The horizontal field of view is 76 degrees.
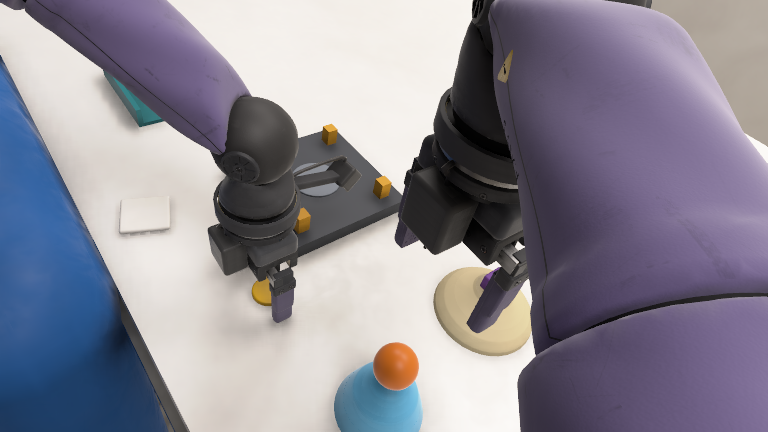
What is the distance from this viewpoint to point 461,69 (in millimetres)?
213

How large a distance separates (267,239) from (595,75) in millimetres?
314

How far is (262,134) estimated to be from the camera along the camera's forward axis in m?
0.331

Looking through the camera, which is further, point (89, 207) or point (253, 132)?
point (89, 207)

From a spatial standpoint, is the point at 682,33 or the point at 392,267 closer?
the point at 682,33

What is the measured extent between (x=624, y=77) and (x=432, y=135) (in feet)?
0.490

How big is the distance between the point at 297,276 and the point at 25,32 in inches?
23.69

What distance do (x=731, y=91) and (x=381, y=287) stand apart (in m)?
2.695

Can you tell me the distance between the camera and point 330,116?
0.723 metres

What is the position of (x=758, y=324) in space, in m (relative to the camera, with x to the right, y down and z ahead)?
(0.058, 0.017, 0.076)

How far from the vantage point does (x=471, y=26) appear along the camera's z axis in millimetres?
204

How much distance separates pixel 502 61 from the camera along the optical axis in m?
0.168

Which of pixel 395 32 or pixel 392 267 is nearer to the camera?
pixel 392 267

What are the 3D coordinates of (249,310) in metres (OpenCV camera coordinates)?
(-0.131, 0.092, 0.477)

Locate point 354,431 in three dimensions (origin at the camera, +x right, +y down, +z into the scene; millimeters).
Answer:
(-24, 177, 402)

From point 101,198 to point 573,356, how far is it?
0.571 m

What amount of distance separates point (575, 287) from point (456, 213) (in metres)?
0.138

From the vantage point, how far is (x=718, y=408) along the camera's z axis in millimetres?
70

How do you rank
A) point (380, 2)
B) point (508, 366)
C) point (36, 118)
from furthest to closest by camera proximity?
point (380, 2) > point (36, 118) > point (508, 366)

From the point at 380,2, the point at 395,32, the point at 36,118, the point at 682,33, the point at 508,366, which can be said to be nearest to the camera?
the point at 682,33

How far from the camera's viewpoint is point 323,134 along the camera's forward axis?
0.643m

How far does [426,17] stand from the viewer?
1.027 metres

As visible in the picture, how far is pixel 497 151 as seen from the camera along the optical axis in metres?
0.220
